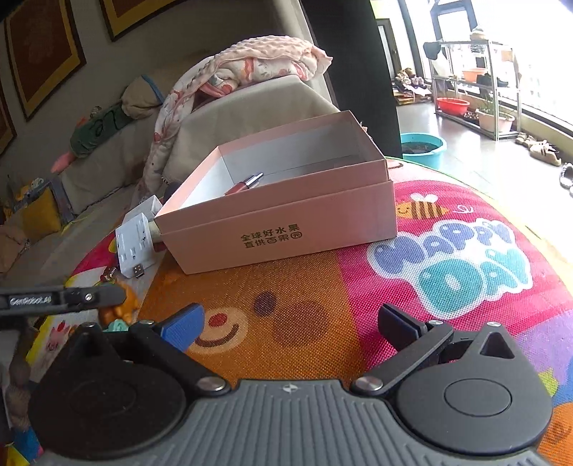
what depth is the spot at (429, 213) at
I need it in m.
Close to 0.217 metres.
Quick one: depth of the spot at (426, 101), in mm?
2537 millimetres, roughly.
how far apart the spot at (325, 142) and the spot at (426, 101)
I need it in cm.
About 308.4 centimetres.
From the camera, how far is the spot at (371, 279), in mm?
The spot at (371, 279) sits about 182 millimetres away.
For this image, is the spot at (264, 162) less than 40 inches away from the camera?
Yes.
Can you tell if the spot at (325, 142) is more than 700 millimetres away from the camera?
No.
